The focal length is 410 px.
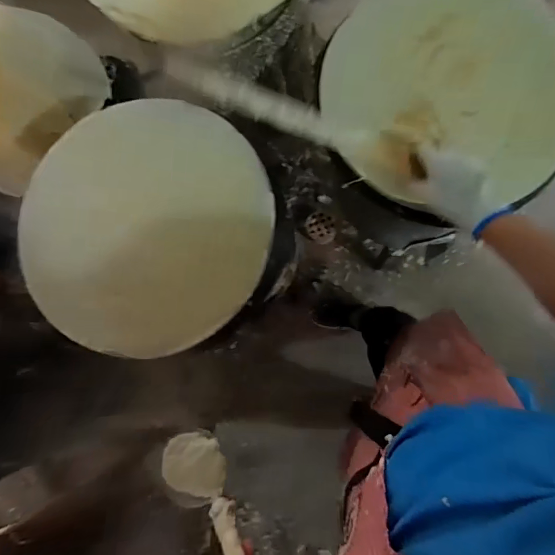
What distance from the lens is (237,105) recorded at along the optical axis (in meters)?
0.50

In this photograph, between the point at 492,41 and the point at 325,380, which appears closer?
the point at 492,41

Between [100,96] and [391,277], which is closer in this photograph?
[100,96]

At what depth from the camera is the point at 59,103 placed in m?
0.94

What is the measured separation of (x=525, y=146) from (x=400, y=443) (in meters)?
0.46

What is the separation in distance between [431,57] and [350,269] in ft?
2.78

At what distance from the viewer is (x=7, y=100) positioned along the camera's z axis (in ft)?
3.02

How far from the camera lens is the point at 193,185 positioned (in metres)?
0.68

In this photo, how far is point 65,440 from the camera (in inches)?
37.01

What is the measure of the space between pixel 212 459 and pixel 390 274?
2.904 feet

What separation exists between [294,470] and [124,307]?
3.070 feet

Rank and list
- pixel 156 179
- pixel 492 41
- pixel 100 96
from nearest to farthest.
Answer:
pixel 492 41 < pixel 156 179 < pixel 100 96

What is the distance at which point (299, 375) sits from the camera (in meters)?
1.40

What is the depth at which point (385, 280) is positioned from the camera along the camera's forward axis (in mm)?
1344

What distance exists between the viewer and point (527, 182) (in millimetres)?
562

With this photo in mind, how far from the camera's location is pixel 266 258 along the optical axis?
2.023 feet

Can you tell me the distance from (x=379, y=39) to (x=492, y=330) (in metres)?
1.00

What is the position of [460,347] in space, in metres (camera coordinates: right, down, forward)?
(0.269, 0.101, 0.594)

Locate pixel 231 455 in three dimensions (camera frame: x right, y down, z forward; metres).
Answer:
(-0.139, 0.570, 1.450)

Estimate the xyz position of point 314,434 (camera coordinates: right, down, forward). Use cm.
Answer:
(12.6, 48.7, 136.3)

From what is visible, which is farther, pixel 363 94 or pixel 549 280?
pixel 363 94

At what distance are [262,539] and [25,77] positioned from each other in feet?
4.68

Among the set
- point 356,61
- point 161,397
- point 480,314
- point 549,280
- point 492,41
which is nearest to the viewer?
point 549,280
